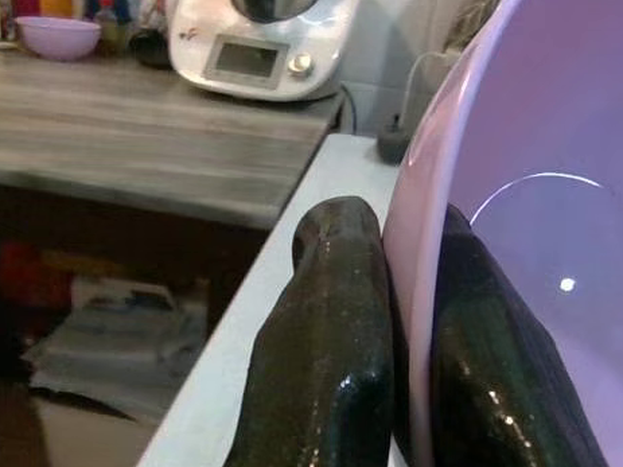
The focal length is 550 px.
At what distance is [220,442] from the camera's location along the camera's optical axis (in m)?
0.239

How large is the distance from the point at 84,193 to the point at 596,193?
1.455ft

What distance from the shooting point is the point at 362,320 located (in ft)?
0.203

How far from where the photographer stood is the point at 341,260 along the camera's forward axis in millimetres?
70

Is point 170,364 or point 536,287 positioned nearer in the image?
point 536,287

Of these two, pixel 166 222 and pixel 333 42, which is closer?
pixel 166 222

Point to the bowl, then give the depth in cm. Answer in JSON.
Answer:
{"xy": [599, 214], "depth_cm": 13.4}

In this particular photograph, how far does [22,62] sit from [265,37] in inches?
16.32

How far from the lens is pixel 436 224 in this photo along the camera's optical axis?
64mm

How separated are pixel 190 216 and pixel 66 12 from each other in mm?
782

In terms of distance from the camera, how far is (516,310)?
63mm

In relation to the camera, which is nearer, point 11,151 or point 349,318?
point 349,318

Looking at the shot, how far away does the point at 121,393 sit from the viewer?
34.94 inches

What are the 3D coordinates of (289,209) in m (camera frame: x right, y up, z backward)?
(-0.019, 0.022, -0.489)

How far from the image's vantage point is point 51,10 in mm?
1023

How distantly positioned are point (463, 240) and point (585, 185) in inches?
3.08

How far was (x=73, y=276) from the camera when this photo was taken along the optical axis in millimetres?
1100

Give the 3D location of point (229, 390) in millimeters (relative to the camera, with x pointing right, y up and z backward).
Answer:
(-39, -75, -269)
